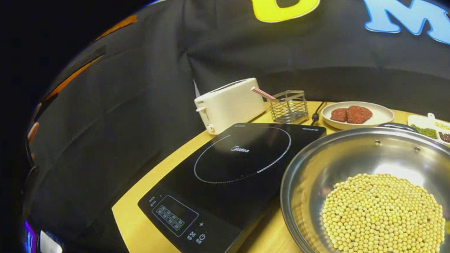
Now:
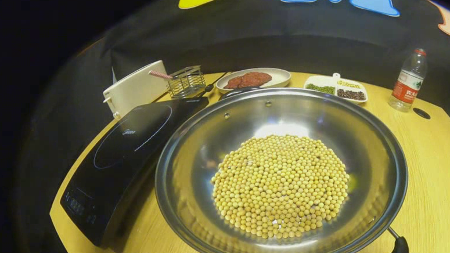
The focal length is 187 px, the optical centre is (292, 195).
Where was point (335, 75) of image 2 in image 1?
[430, 116]
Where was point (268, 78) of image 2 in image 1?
[369, 113]
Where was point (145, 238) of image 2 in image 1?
out of view
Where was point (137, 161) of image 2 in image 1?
[265, 184]
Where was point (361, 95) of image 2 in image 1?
out of view
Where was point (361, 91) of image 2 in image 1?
out of view
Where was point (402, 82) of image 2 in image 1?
out of view
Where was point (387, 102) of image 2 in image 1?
out of view
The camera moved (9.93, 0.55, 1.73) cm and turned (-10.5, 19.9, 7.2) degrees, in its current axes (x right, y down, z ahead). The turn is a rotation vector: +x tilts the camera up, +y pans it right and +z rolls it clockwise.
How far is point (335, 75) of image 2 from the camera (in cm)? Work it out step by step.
Match in image 1: (430, 116)
Lens distortion: too large to triangulate
Depth by eye ≈ 43.2 cm
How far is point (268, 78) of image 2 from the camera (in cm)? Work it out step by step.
Match in image 1: (369, 113)
Lens distortion: too large to triangulate
Depth by eye ≈ 42.5 cm
